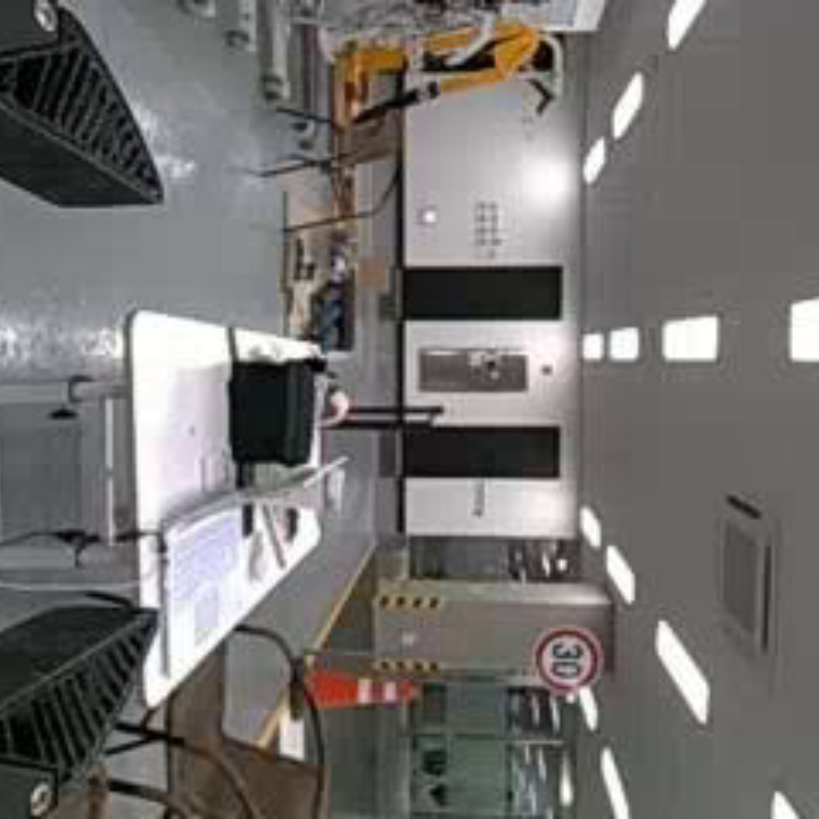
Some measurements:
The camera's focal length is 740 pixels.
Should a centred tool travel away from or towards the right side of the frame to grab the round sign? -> towards
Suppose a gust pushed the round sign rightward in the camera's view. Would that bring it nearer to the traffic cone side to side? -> no
